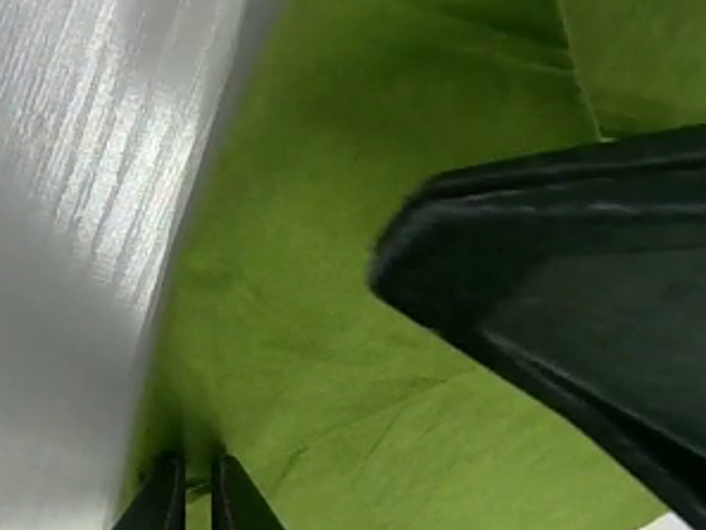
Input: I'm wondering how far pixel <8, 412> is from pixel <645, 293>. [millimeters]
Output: ~85mm
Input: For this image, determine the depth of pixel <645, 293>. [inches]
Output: ~3.7in
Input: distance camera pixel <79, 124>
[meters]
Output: ~0.116m
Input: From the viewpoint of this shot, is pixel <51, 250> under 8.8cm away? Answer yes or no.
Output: no
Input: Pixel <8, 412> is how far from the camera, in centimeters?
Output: ~12.7cm
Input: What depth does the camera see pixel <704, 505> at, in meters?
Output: ~0.106m
